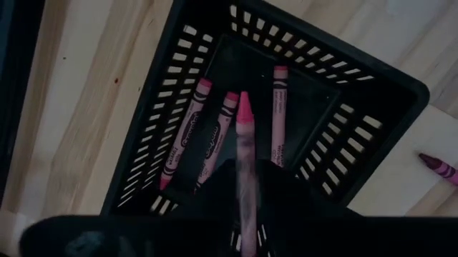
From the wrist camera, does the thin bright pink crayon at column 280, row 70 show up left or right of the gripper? Right
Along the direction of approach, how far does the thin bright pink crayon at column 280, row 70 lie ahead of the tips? 1.8 in
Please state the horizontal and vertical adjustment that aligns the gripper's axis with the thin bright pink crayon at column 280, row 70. Right 0.8 in and up 1.7 in
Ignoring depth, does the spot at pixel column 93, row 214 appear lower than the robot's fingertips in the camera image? Yes
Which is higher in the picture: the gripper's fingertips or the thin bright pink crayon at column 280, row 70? The thin bright pink crayon at column 280, row 70
